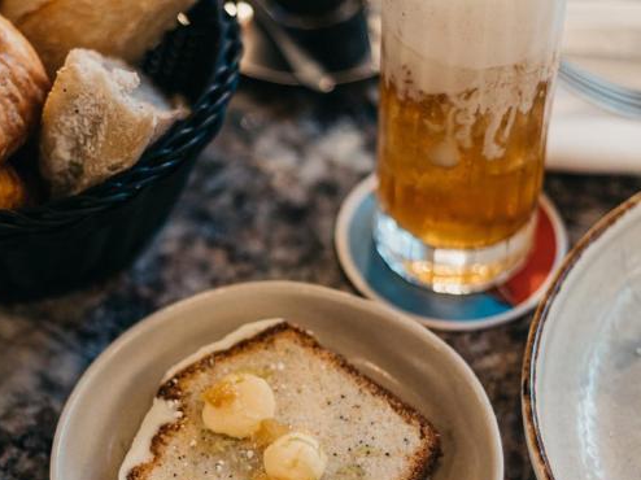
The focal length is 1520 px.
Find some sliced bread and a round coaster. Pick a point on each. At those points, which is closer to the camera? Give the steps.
Sliced bread: at (99, 121), depth ~ 67.1 cm
Round coaster: at (434, 302), depth ~ 73.8 cm
Compare the depths: 67.1 < 73.8
Closer: sliced bread
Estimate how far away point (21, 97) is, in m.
0.667
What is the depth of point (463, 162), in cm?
69.2
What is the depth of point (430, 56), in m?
0.659
